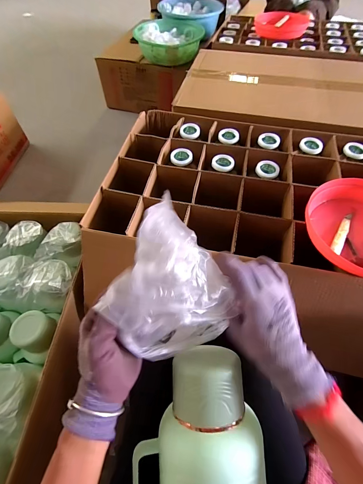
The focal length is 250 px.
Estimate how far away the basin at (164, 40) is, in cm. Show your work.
Edge pixels: (132, 30), (202, 40)
Physical size ≈ 36.5 cm
Size in pixels = √((202 - 132)² + (40 - 30)²) = 71 px
Depth = focal length · physical size / size in pixels = 250 · 36.5 / 71 = 128.5 cm
